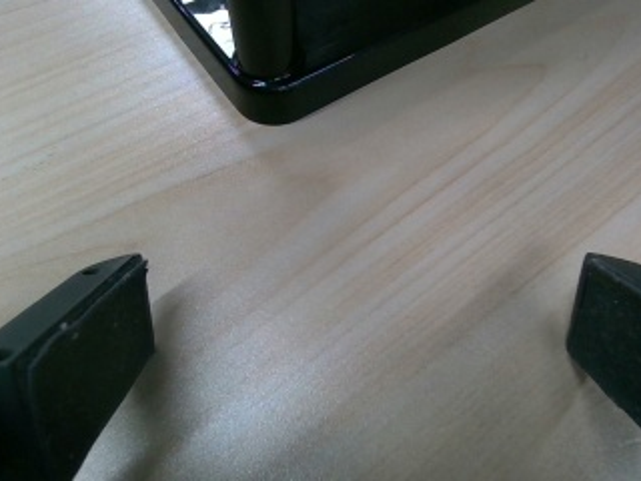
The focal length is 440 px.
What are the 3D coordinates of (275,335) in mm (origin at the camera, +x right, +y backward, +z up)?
(-10, -99, -22)

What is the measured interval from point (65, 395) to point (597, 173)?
133 mm

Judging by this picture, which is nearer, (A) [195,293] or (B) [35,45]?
(A) [195,293]

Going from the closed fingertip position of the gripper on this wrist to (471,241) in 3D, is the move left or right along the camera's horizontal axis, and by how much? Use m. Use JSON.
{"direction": "right", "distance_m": 0.030}

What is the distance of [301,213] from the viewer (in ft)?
0.370

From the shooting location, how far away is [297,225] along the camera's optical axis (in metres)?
0.112

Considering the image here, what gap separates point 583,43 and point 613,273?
10.4cm

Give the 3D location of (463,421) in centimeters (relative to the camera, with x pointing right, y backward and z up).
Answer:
(3.0, -9.1, -3.8)

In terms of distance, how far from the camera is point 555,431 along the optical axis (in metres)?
0.090

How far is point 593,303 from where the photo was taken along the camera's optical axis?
0.260 feet

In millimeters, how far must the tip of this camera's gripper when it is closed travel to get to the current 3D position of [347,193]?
20

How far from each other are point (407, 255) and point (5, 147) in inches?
4.58

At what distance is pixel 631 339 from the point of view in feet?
0.236

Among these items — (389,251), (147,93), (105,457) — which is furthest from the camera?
(147,93)

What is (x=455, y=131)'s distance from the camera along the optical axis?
0.412ft

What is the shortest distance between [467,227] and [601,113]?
0.060m

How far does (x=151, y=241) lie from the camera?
0.358 ft

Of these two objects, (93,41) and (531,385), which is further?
(93,41)

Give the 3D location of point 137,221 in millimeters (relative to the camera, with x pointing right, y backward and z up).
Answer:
(-47, -112, 5)

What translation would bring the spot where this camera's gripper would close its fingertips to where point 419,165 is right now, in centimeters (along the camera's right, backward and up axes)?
(1.9, -0.6, 2.8)

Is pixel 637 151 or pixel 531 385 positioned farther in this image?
pixel 637 151

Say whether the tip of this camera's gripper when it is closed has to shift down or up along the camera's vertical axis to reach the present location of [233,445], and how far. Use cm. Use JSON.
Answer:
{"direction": "down", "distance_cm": 3.4}

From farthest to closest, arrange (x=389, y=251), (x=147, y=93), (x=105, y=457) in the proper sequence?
(x=147, y=93)
(x=389, y=251)
(x=105, y=457)

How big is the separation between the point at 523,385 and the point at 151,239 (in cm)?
9.4

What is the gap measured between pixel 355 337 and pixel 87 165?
0.285 ft

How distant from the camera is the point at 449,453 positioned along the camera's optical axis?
0.289 feet

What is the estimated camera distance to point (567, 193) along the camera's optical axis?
0.382 ft
